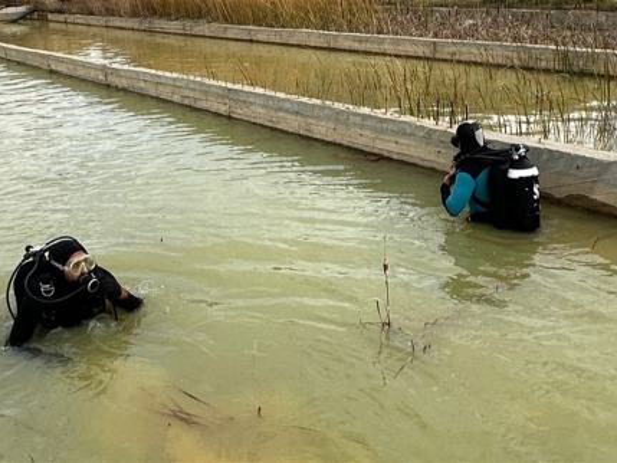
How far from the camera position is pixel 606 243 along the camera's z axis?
497 cm

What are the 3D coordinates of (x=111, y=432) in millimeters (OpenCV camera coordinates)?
(-985, 1003, 3364)

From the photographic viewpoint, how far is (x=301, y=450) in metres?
3.15

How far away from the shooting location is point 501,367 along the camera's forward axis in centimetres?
363

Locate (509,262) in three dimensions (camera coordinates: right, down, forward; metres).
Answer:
(1.40, 0.22, 4.76)

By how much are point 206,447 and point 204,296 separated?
1.53m

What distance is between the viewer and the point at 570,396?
3.38 meters

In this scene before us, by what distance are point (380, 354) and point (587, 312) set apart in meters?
1.30

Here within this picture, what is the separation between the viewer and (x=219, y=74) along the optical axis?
39.2 feet

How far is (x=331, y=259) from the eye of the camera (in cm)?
497

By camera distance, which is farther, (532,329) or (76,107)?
(76,107)

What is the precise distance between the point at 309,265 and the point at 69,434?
6.87 ft

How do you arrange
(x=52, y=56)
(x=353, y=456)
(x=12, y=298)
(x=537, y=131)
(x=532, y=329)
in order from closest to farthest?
1. (x=353, y=456)
2. (x=532, y=329)
3. (x=12, y=298)
4. (x=537, y=131)
5. (x=52, y=56)

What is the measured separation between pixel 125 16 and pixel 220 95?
1389cm

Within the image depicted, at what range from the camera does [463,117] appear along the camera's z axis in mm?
7806

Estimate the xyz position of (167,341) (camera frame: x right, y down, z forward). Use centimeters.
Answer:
(-86, 67, 412)

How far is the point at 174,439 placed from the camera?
327 cm

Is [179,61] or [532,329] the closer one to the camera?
[532,329]

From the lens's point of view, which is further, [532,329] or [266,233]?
[266,233]

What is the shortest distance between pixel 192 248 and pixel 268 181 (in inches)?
61.6

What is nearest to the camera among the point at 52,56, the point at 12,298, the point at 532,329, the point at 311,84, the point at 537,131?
the point at 532,329

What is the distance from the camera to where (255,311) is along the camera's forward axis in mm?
4368

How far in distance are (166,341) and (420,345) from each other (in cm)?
153
